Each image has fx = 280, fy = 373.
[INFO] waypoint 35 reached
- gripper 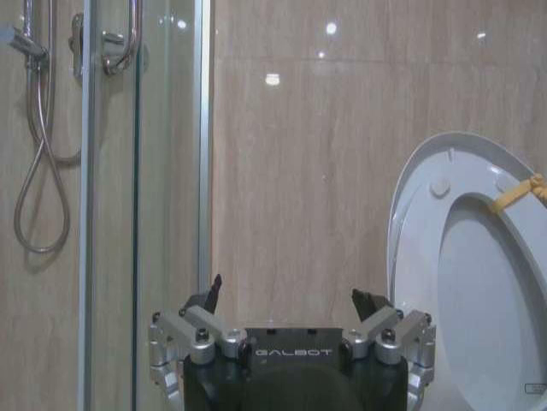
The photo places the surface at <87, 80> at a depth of 37 cm.
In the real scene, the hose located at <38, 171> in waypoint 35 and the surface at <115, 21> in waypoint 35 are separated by 58 cm, point to point.
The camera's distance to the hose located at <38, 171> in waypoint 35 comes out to 78 cm.
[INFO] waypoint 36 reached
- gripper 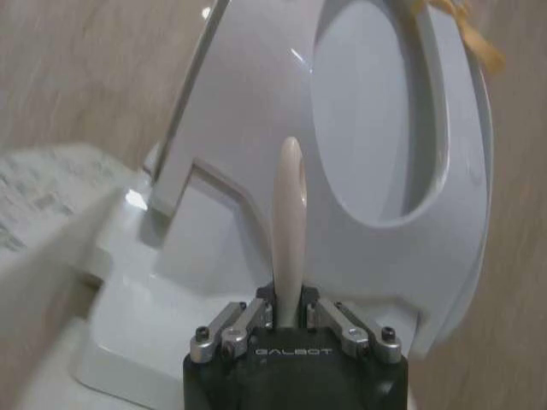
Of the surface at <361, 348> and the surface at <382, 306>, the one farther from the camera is the surface at <382, 306>.
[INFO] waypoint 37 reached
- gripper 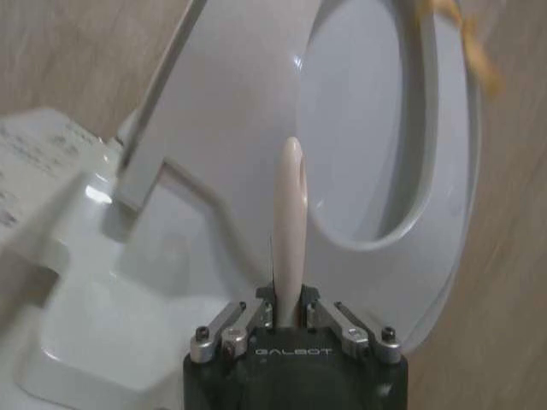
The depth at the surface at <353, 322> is 14 cm.
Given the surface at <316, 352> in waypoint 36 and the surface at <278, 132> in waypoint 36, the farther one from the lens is the surface at <278, 132> in waypoint 36.
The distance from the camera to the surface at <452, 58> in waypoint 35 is 82 cm.
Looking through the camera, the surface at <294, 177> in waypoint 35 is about 79 cm away.
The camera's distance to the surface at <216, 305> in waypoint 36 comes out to 29 cm.
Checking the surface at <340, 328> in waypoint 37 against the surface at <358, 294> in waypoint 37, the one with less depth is the surface at <340, 328> in waypoint 37.
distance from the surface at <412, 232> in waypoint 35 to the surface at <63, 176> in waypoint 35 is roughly 90 cm
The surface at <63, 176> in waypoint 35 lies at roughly 78 cm from the camera.
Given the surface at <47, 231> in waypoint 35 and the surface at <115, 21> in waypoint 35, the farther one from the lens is the surface at <47, 231> in waypoint 35.
